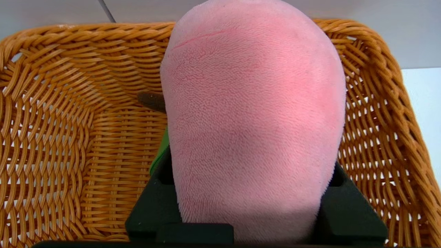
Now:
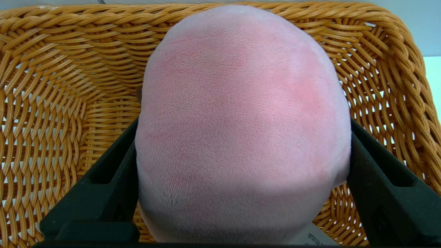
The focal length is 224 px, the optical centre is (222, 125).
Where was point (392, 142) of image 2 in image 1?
[378, 142]
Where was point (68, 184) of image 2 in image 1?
[74, 188]
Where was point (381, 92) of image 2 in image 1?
[365, 98]
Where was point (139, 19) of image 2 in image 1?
[145, 35]
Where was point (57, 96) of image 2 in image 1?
[68, 106]
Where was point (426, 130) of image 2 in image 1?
[405, 129]
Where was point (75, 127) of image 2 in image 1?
[83, 135]
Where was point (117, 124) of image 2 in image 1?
[122, 132]
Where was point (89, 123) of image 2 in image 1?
[96, 131]
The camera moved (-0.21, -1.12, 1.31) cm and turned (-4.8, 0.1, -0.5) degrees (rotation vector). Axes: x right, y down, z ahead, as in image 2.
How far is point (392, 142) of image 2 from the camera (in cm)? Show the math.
Match in image 1: (378, 142)
Lens distortion: small
Without the rotation = (378, 142) rotated by (4.8, -0.1, 0.5) degrees = (377, 125)
Parallax in y = 125 - 142 = -17 px
Pixels from centre = 125 - 125 = 0 px
Depth = (focal length · move down - pixels from centre · move ahead) / parallax = (224 · (-1.12) - 0 · 1.31) / (-17) = (-250.88 - 0) / (-17) = -250.88 / (-17) = 14.8 cm
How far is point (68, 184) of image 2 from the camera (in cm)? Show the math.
Match in image 1: (74, 188)
Lens distortion: small
Without the rotation = (74, 188) rotated by (4.8, -0.1, 0.5) degrees = (76, 167)
Parallax in y = 167 - 184 = -17 px
Pixels from centre = 167 - 125 = 42 px
Depth = (focal length · move down - pixels from centre · move ahead) / parallax = (224 · (-1.12) - 42 · 1.31) / (-17) = (-250.88 - 55.02) / (-17) = -305.9 / (-17) = 18.0 cm
